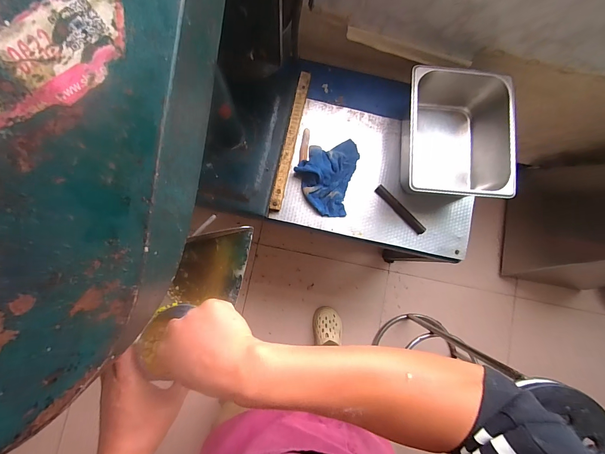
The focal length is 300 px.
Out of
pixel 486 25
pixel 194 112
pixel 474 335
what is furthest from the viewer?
pixel 474 335

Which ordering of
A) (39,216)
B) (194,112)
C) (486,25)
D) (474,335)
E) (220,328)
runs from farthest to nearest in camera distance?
(474,335)
(486,25)
(220,328)
(194,112)
(39,216)

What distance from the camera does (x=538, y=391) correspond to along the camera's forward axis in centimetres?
63.6

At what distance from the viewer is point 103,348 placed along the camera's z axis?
0.179m

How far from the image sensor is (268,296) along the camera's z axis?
1356 mm

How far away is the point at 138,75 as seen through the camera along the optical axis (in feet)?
0.627

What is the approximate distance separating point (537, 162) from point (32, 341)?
174.2 cm

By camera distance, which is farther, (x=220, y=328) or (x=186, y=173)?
(x=220, y=328)

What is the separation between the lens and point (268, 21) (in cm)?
44.0

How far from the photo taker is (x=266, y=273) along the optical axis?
53.69 inches

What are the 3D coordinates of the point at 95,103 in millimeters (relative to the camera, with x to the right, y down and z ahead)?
(-128, -76, 189)

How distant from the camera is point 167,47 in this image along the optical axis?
0.194 meters

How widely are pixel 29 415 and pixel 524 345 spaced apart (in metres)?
1.816

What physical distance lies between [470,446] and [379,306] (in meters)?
1.150

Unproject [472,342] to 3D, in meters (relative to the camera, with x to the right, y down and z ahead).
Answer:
(0.735, 0.501, 1.317)

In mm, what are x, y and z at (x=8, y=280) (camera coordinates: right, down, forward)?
(-172, 31, 178)

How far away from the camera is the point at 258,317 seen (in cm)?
134.6

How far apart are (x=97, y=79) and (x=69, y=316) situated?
14.5 cm

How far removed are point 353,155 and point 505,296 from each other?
1053 mm

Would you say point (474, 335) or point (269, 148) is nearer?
point (269, 148)

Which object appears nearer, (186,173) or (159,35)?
(159,35)

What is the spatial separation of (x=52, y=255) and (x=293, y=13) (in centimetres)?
53.4

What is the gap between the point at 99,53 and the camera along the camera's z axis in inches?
7.52
